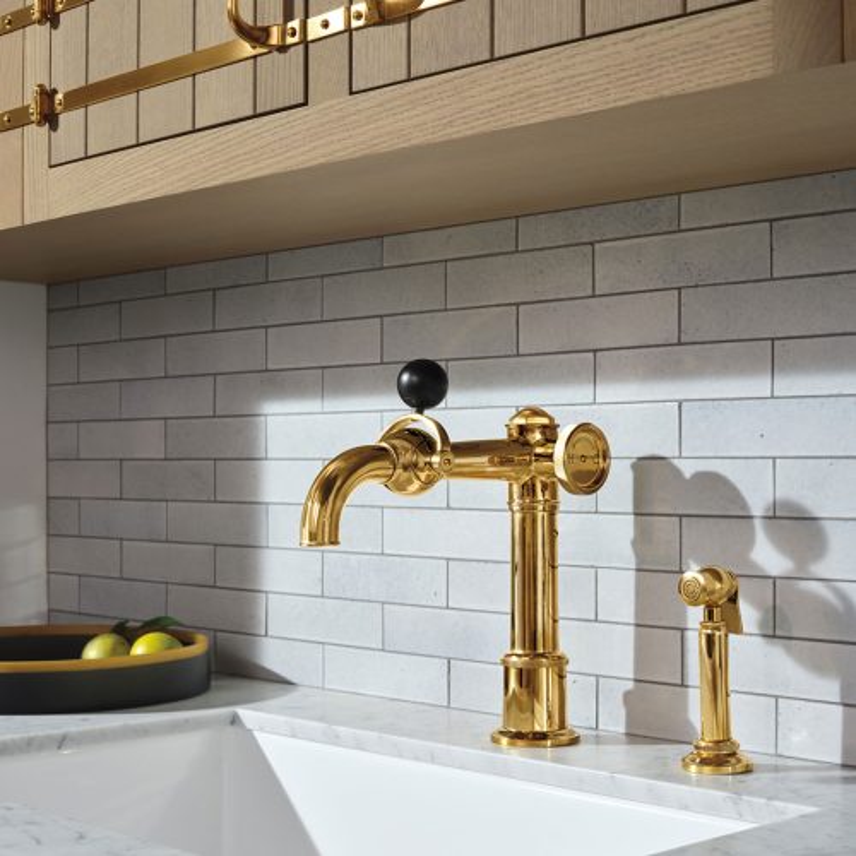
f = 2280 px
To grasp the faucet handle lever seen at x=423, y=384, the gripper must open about 0.04 m.
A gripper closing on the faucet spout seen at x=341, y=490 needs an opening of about 0.03 m.
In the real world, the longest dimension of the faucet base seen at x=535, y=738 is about 0.07 m.
